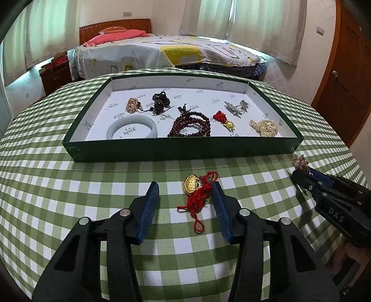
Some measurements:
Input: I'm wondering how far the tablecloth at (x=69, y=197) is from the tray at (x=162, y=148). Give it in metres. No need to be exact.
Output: 0.12
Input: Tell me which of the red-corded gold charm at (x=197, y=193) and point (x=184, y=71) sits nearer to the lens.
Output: red-corded gold charm at (x=197, y=193)
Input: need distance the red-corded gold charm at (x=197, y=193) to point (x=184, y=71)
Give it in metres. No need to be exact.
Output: 0.46
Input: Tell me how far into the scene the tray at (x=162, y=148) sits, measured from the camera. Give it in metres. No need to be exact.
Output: 0.14
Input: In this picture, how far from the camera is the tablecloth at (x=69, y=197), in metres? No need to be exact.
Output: 0.11
